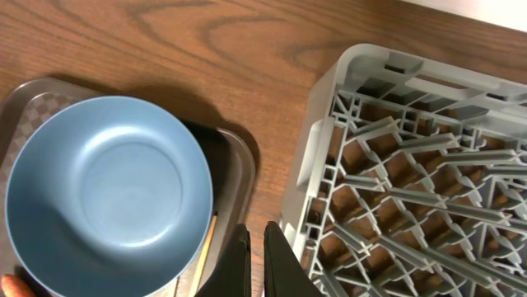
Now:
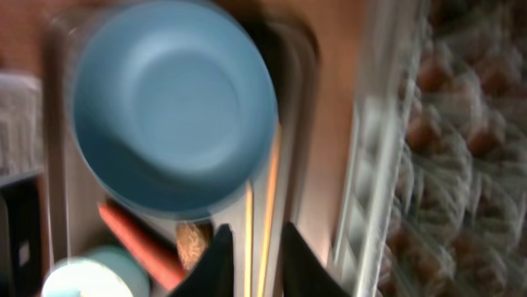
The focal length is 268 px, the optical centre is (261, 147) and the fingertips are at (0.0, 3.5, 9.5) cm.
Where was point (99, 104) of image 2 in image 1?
[40, 176]
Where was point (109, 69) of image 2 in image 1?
[60, 146]
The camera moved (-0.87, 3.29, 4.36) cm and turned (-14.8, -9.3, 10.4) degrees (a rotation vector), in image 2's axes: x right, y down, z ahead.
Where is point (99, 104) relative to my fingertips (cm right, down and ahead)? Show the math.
In image 1: (40, 176)
Lens distortion: small
Corrected for the turn = (40, 176) rotated by (14.8, 9.3, -10.4) degrees = (108, 139)
Disparity in y = 139 - 104 = 35 px
Pixels from centre = 139 - 147 = -8 px
Depth = (focal length * move down - pixels from centre * move ahead) / disparity = (268 * 3.29 - (-8) * 4.36) / 35 = (881.72 - (-34.88)) / 35 = 916.6 / 35 = 26.2 cm
Right of the camera ≈ -16.0 cm
Down from the camera ≈ -4.2 cm
From the fingertips = (right, down, depth) - fingertips = (-16.0, -4.2, 26.2) - (0.0, 3.5, 9.5) = (-16.0, -7.7, 16.7) cm
Between the fingers? no
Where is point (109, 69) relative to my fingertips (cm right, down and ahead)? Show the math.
In image 1: (60, 146)
Lens distortion: small
Corrected for the turn = (60, 146) rotated by (14.8, 9.3, -10.4) degrees = (115, 109)
Disparity in y = 109 - 69 = 40 px
Pixels from centre = 109 - 147 = -38 px
Depth = (focal length * move down - pixels from centre * move ahead) / disparity = (268 * 3.29 - (-38) * 4.36) / 40 = (881.72 - (-165.68)) / 40 = 1047.4 / 40 = 26.2 cm
Right of the camera = (x - centre x) * depth / focal length = (109 - 261) * 26.2 / 268 = -14.9 cm
Down from the camera = (y - centre y) * depth / focal length = (69 - 147) * 26.2 / 268 = -7.6 cm
From the fingertips = (right, down, depth) - fingertips = (-14.9, -7.6, 26.2) - (0.0, 3.5, 9.5) = (-14.9, -11.1, 16.7) cm
Between the fingers? no
